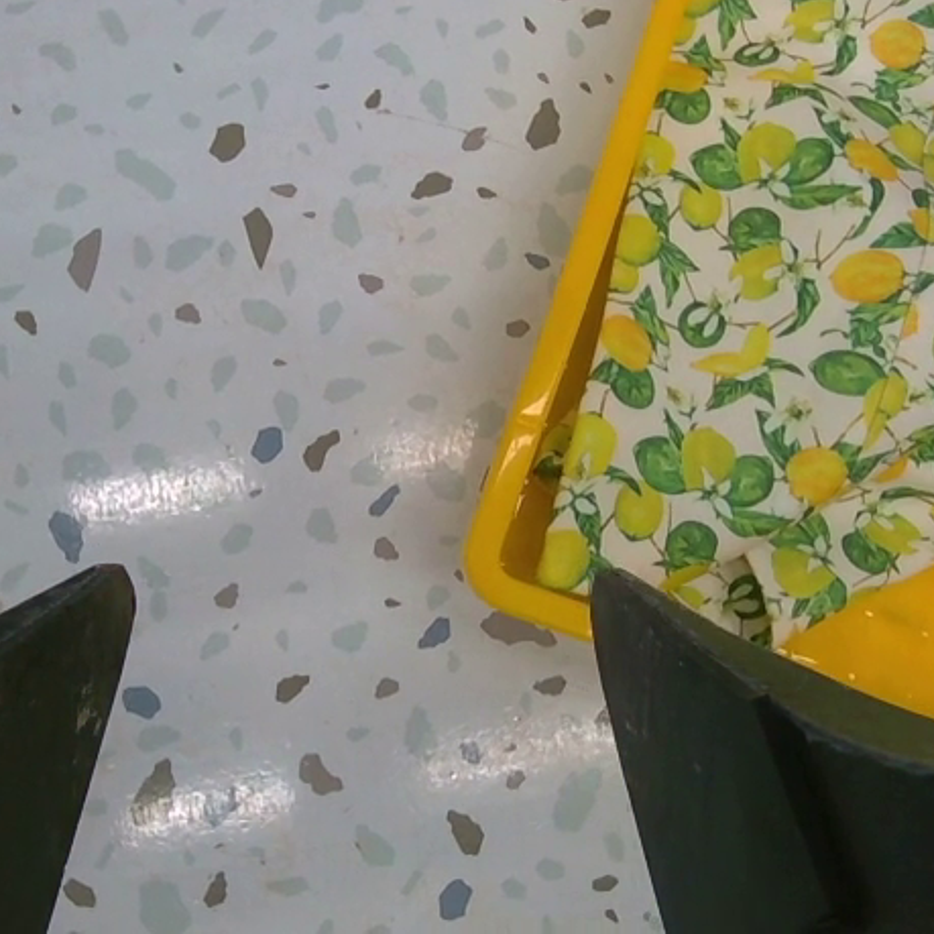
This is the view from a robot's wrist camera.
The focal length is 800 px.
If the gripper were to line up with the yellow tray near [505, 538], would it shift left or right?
right

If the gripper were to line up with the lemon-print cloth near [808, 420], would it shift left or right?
right

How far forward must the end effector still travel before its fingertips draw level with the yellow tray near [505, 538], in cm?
about 8 cm

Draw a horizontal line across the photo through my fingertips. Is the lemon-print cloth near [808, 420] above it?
yes

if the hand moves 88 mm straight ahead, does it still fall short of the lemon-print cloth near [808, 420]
yes

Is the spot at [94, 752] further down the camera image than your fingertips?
yes

